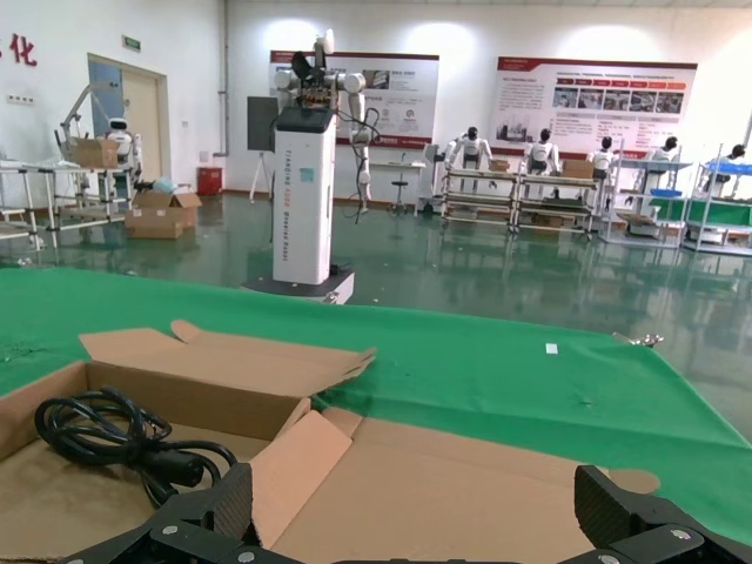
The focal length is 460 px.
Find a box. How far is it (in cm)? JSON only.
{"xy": [92, 153], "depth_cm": 472.3}
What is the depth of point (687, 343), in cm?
285.7
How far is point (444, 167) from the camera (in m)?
6.33
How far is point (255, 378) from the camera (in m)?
0.53
